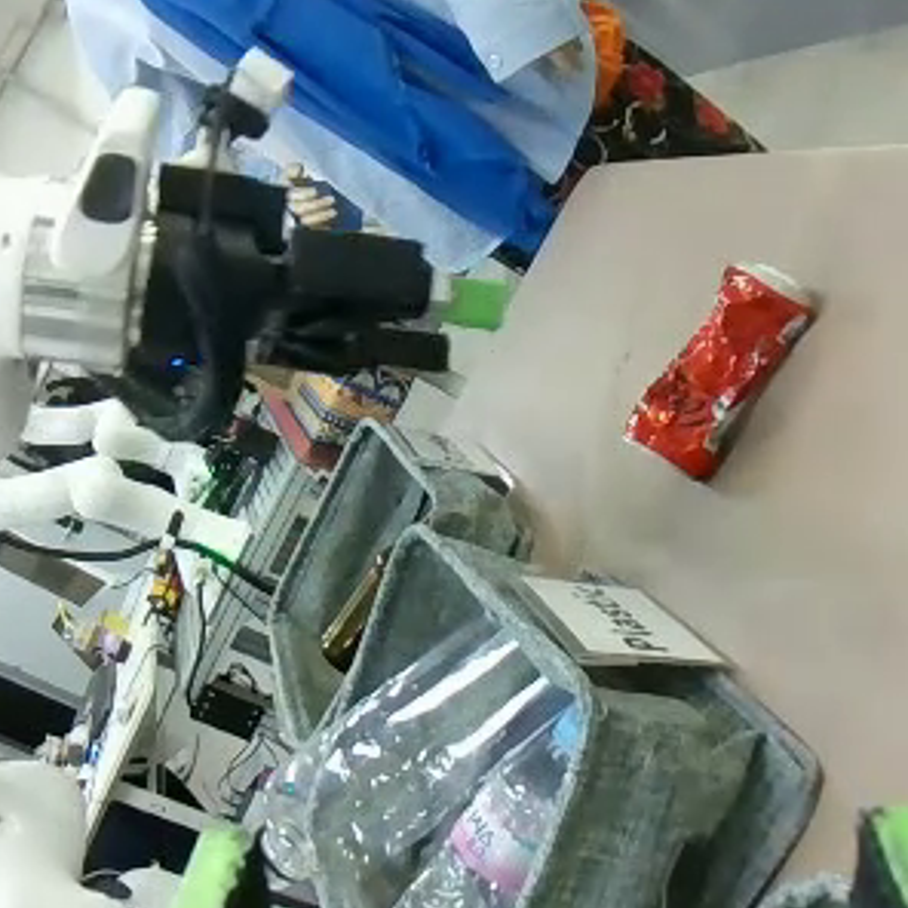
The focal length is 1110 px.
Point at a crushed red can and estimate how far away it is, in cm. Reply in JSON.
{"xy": [694, 406], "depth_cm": 60.6}
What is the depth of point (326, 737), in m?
0.661
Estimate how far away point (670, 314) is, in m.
0.753
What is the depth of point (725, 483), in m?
0.604
